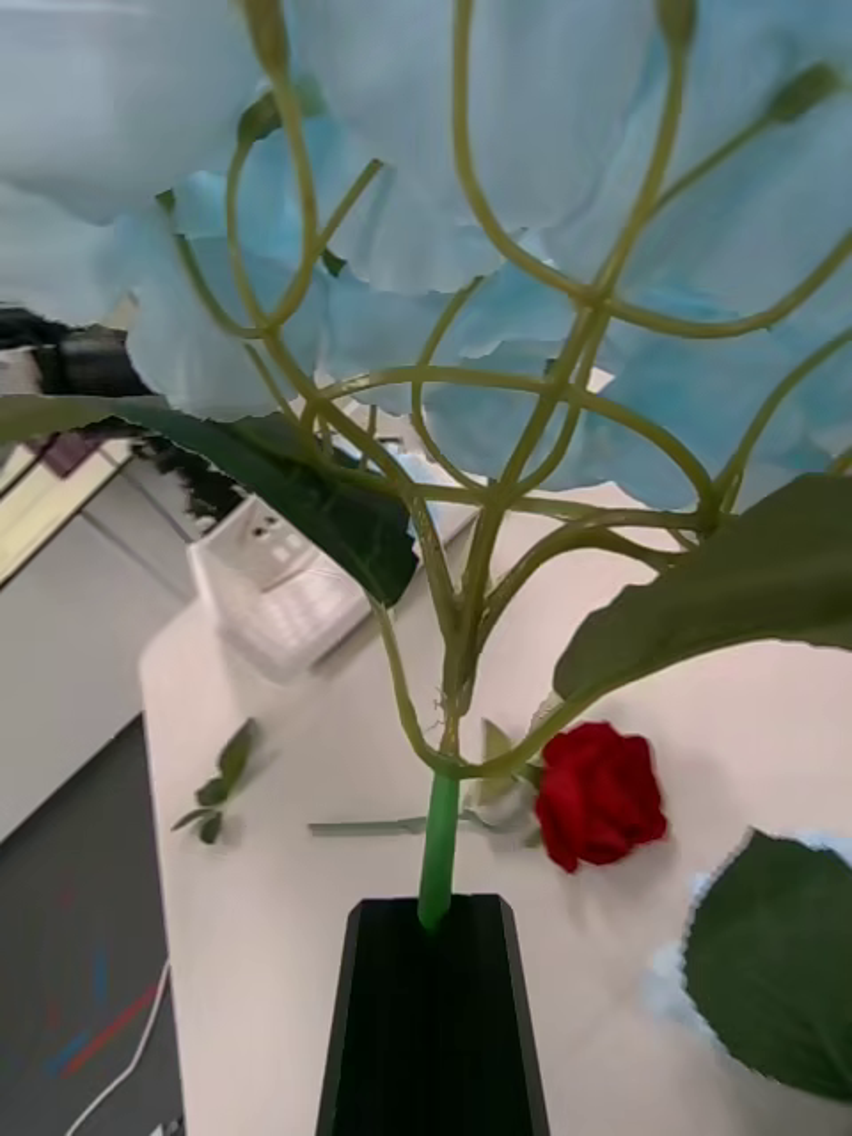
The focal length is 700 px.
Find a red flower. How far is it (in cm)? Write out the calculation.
Location: (599, 794)
Endpoints: (579, 725), (613, 863)
Size in the image = √((613 − 579)² + (863 − 725)²) = 142 px
Real size ≈ 8.2 cm
Distance = focal length × real size / size in the image = 700 × 8.2 / 142 = 40.4 cm
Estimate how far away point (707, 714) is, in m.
0.450
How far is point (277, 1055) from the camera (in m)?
0.468
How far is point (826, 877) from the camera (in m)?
0.278
